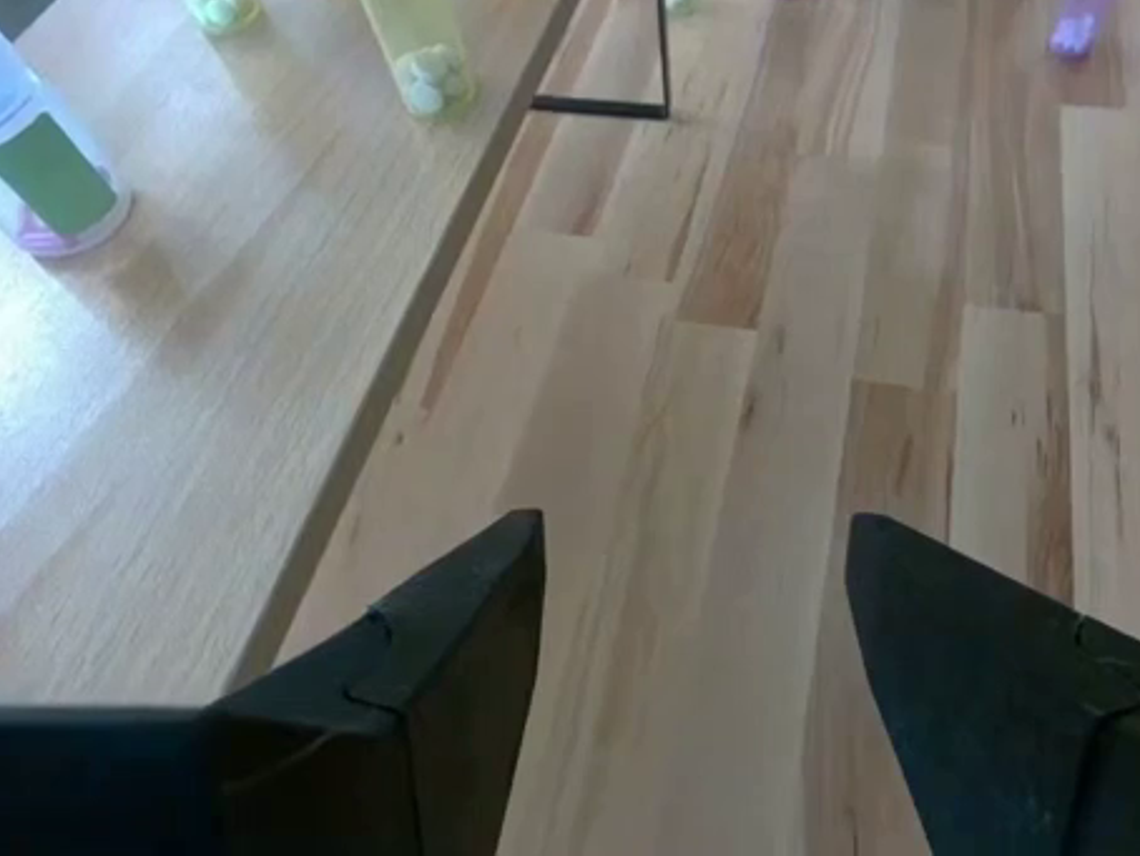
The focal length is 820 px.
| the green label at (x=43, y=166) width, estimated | 2 centimeters. |
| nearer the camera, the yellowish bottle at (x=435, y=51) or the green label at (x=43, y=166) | The green label. |
